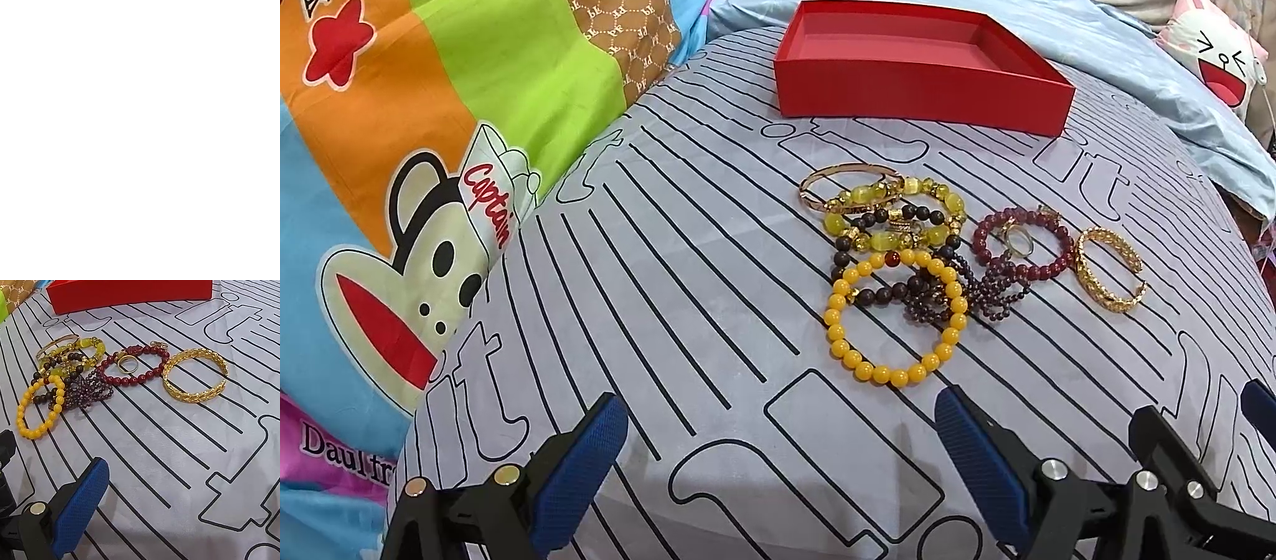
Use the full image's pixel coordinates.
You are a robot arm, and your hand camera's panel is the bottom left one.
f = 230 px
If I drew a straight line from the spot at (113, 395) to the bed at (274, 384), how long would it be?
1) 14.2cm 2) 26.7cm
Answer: 1
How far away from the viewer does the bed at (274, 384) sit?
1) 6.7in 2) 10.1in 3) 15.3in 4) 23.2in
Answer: 1
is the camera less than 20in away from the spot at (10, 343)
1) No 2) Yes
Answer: 2
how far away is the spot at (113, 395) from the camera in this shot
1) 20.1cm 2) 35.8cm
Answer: 1
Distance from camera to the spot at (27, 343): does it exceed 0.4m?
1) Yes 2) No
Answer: 2
